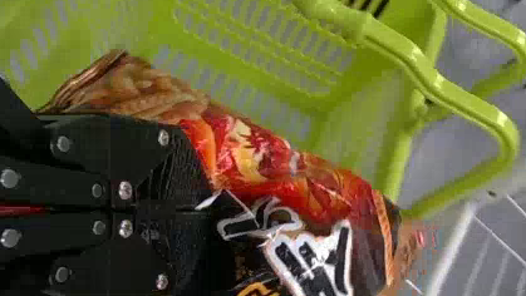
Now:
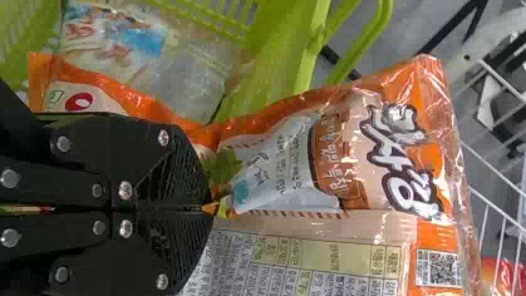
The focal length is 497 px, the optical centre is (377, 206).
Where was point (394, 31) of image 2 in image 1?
[468, 47]
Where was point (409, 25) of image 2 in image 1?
[485, 42]
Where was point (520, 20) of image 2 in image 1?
out of view
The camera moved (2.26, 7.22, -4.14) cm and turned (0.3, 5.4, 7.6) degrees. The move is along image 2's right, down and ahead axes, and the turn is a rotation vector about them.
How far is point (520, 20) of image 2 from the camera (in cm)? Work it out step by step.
Same point in image 1: out of view, so can't triangulate
Estimated depth ≈ 35.8 cm
